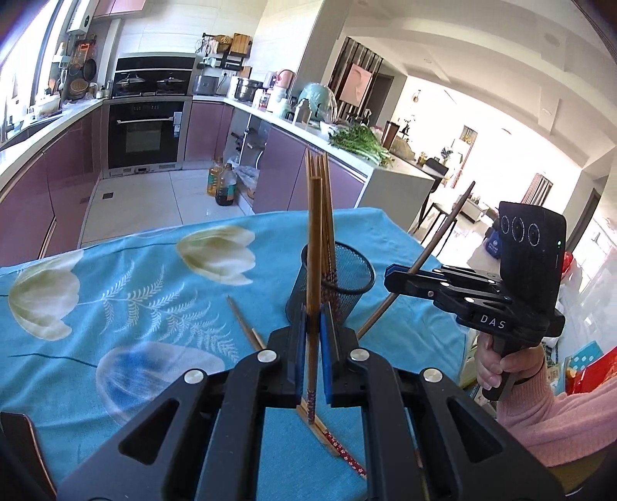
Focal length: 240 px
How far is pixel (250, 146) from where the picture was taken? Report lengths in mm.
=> 1674 mm
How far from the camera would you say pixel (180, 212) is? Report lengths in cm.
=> 158.4 cm
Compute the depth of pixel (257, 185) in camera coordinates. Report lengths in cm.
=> 159.9 cm
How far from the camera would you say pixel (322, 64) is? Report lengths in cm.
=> 153.9 cm
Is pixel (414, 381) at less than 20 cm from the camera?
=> yes
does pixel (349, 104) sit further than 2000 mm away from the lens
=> yes
